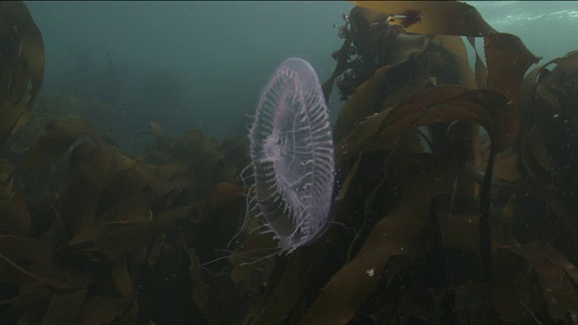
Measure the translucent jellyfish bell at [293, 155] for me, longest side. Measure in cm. 11.0 cm
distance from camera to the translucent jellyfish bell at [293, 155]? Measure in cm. 26.0 cm
